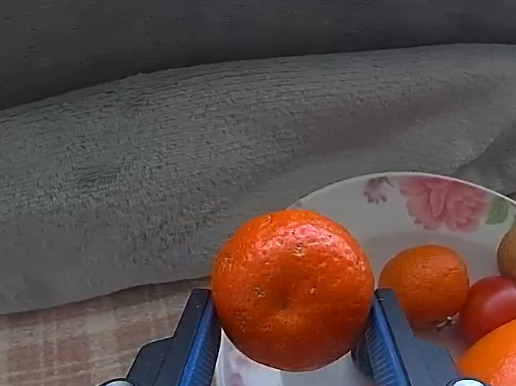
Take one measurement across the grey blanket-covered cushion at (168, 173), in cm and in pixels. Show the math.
True size ≈ 8.4 cm
Edges: (147, 74), (191, 276)
Size in pixels = √((191 − 147)² + (276 − 74)²) = 207 px
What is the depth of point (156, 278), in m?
0.19
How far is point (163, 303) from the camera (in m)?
0.20
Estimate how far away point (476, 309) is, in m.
0.18
